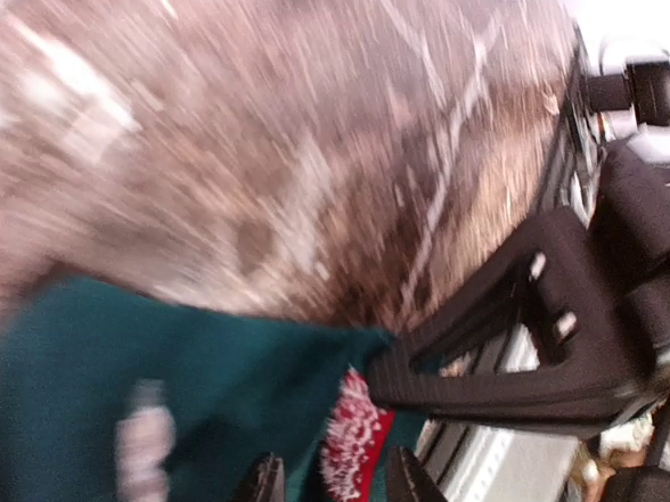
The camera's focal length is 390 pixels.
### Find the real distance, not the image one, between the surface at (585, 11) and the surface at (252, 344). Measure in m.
Approx. 0.72 metres.

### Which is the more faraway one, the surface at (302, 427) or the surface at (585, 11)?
The surface at (585, 11).

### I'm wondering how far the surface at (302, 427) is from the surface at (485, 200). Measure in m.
Approx. 0.15 metres.

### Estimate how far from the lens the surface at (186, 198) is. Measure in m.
Approx. 0.09 metres.

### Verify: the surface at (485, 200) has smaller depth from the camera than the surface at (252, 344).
No.

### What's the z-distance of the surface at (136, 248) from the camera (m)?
Approx. 0.08 metres.

